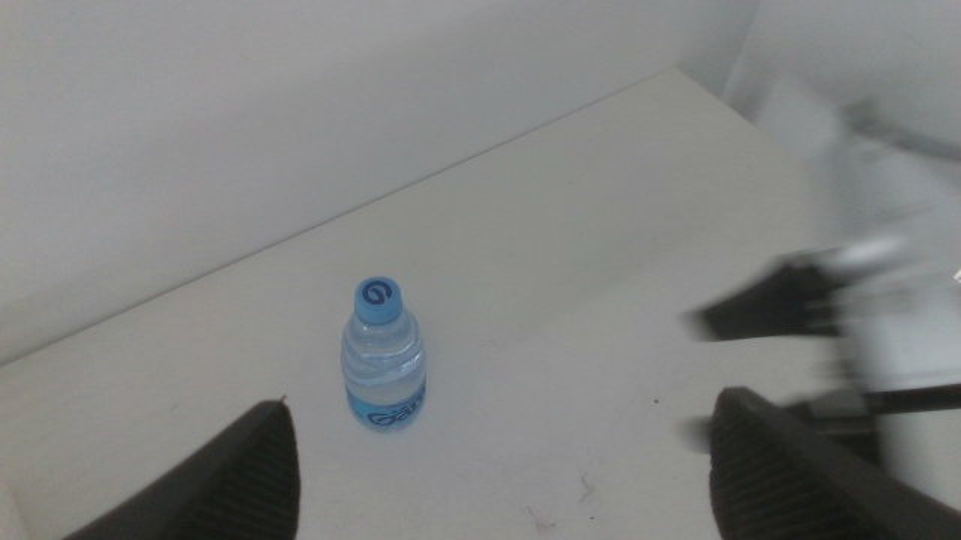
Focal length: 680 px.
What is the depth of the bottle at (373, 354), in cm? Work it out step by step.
Actual span: about 6.0 cm
Edges: (342, 359), (422, 348)
Span in pixels = sqrt((422 - 342)^2 + (359 - 348)^2) = 81 px
Depth = focal length * actual span / span in pixels = 680 * 6.0 / 81 = 50.4 cm
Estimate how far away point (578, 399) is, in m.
0.609
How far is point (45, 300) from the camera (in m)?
0.587
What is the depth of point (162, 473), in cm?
55.5
